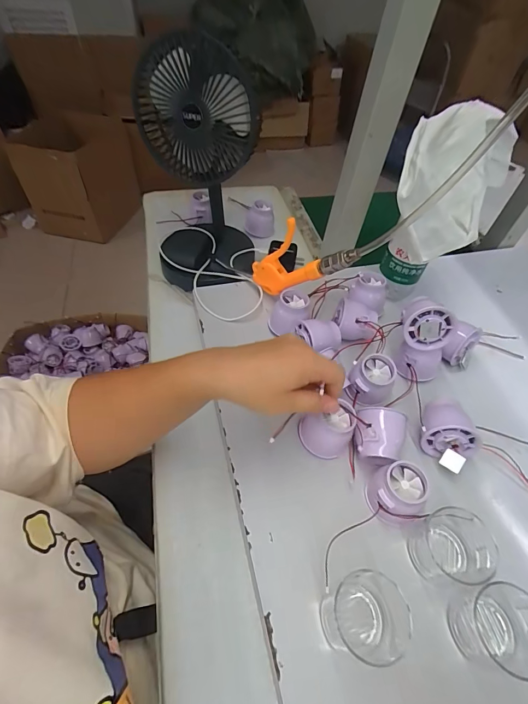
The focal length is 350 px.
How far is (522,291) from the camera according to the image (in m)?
0.589

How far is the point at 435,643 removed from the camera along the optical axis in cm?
30.8

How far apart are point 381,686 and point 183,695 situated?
16.4 cm

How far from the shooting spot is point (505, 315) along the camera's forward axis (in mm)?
556

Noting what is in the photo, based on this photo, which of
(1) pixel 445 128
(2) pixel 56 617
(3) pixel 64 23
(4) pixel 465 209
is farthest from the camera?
(3) pixel 64 23

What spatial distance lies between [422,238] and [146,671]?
0.546 metres

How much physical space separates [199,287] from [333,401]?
0.310 m

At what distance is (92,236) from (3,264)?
42.3cm

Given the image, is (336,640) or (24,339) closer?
(336,640)

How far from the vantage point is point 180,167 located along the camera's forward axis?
0.510m

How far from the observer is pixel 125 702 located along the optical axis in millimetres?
245

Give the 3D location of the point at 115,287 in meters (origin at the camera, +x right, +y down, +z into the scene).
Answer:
(-0.771, -0.337, 1.829)

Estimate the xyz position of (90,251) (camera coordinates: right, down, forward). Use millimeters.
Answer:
(-836, -483, 1694)

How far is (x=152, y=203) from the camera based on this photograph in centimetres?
72.6

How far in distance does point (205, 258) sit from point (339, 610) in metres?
0.498

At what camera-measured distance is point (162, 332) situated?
61.6 centimetres

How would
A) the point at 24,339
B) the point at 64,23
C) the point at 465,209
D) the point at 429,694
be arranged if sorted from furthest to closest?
the point at 64,23, the point at 24,339, the point at 465,209, the point at 429,694

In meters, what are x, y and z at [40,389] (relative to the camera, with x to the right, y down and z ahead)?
(-0.213, 0.036, 0.335)

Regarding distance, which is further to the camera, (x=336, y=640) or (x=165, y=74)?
(x=165, y=74)

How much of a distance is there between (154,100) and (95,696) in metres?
0.588

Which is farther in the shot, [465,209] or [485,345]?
[485,345]

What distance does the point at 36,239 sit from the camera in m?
1.668

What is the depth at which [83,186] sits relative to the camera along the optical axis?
1.419 m
